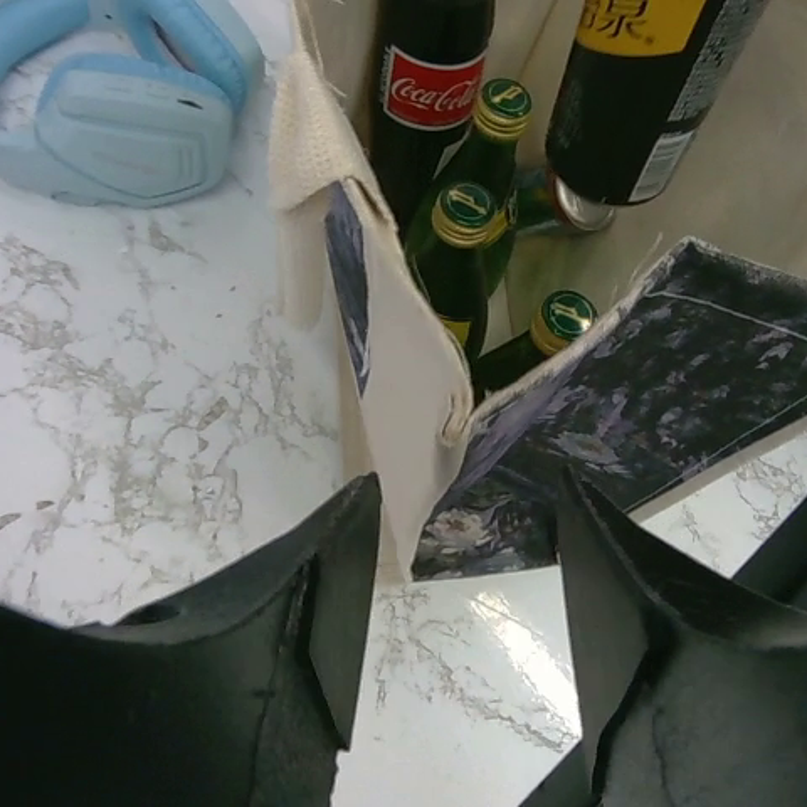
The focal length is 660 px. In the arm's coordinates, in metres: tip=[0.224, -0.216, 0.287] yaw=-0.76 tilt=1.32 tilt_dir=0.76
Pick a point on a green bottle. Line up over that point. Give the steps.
Green bottle: pixel (567, 315)
Spot straight below the gripper: (380, 628)
Error right in the image ≈ 0.064 m
Error up in the image ≈ 0.116 m
Image right, in the arm's axes = (cos(yaw), sin(yaw)) = (cos(-0.76), sin(-0.76)) = (0.725, -0.689)
Image up, in the arm's axes = (-sin(yaw), cos(yaw)) = (0.689, 0.725)
Move = error right * image right + error up * image up = 0.064 * (0.725, -0.689) + 0.116 * (0.689, 0.725) = (0.126, 0.040) m
New position = tip + move = (0.224, -0.216) + (0.126, 0.040) = (0.350, -0.176) m
Distance to move = sqrt(0.126^2 + 0.040^2) = 0.132 m
Lined up already (within 0.02 m)? 0.132 >= 0.02, so no
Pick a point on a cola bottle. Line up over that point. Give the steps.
Cola bottle: pixel (432, 41)
Spot straight below the gripper: (380, 628)
Error right in the image ≈ -0.003 m
Error up in the image ≈ 0.262 m
Image right, in the arm's axes = (cos(yaw), sin(yaw)) = (cos(-0.76), sin(-0.76)) = (0.725, -0.689)
Image up, in the arm's axes = (-sin(yaw), cos(yaw)) = (0.689, 0.725)
Move = error right * image right + error up * image up = -0.003 * (0.725, -0.689) + 0.262 * (0.689, 0.725) = (0.178, 0.192) m
New position = tip + move = (0.224, -0.216) + (0.178, 0.192) = (0.402, -0.024) m
Distance to move = sqrt(0.178^2 + 0.192^2) = 0.262 m
Lined up already (within 0.02 m)? 0.262 >= 0.02, so no
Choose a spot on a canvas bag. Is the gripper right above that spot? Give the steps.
Canvas bag: pixel (745, 340)
Spot straight below the gripper: (380, 628)
Error right in the image ≈ 0.085 m
Error up in the image ≈ 0.053 m
Image right, in the arm's axes = (cos(yaw), sin(yaw)) = (cos(-0.76), sin(-0.76)) = (0.725, -0.689)
Image up, in the arm's axes = (-sin(yaw), cos(yaw)) = (0.689, 0.725)
Move = error right * image right + error up * image up = 0.085 * (0.725, -0.689) + 0.053 * (0.689, 0.725) = (0.098, -0.020) m
New position = tip + move = (0.224, -0.216) + (0.098, -0.020) = (0.322, -0.236) m
Distance to move = sqrt(0.098^2 + (-0.020)^2) = 0.100 m
Lined up (within 0.02 m)? 0.100 >= 0.02, so no
